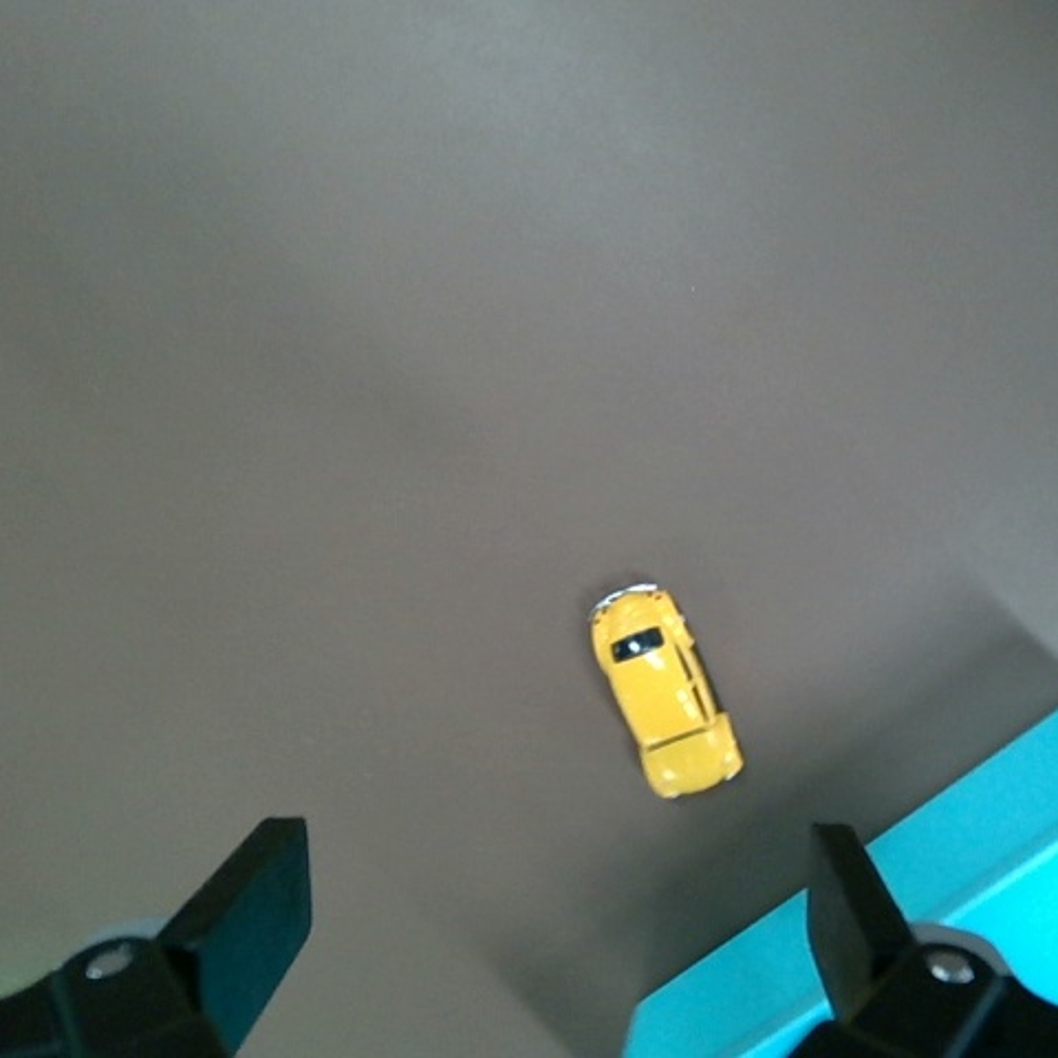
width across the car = 4.6 cm
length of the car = 10.9 cm
